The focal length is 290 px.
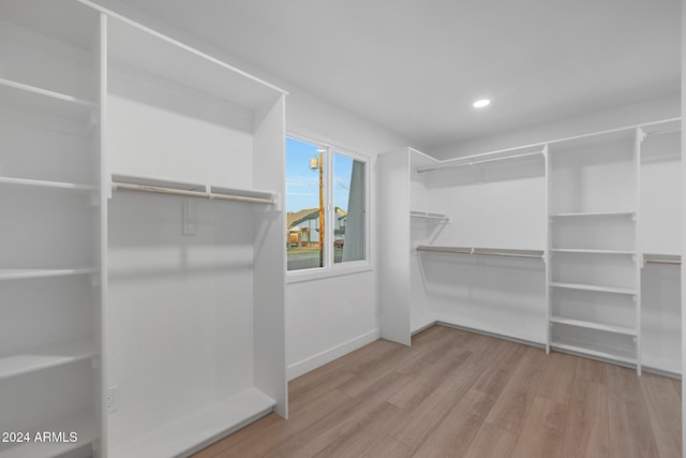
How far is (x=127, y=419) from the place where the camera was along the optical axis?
1661 millimetres

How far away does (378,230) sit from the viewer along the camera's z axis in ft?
11.5

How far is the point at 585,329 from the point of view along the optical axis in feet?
10.4

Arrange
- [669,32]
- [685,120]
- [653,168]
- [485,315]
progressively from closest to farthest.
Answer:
[685,120], [669,32], [653,168], [485,315]

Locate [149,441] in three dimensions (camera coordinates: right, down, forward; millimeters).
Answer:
(-1099, 1206, 1666)

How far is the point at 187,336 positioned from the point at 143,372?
286 millimetres

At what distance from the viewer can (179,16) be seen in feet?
5.82

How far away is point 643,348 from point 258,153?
3982 millimetres

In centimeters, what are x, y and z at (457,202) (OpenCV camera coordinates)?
(156, -37, 401)

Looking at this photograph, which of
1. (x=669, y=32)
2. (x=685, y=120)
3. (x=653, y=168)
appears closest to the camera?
(x=685, y=120)

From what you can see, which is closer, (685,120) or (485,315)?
(685,120)

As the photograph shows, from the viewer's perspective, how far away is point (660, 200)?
2.74 metres

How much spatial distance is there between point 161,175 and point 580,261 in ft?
13.1

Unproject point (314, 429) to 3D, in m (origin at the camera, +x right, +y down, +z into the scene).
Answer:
(-0.18, 1.30, 1.91)

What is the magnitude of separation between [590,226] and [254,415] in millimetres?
3639

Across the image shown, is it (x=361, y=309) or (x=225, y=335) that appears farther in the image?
(x=361, y=309)

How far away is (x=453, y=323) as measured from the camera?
3.92m

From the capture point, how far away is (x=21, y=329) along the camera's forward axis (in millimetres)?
1355

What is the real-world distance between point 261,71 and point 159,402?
2.44 m

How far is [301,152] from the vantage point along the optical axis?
109 inches

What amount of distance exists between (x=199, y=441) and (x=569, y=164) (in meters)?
4.15

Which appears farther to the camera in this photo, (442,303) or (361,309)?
(442,303)

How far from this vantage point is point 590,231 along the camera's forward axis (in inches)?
123
